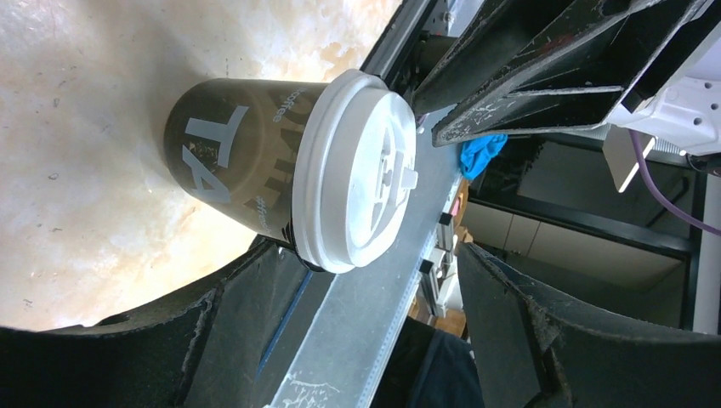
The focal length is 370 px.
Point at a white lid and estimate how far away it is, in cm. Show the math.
Position in the image: (356, 178)
Opposite edges: (318, 265), (387, 88)
Size in pixels = √((387 − 318)² + (265 − 88)²) = 190 px
Actual size ≈ 7.3 cm
Depth = focal length × actual size ÷ size in pixels = 370 × 7.3 ÷ 190 = 14.2 cm
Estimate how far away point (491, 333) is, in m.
0.11
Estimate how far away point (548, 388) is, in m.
0.07
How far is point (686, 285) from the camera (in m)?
3.46
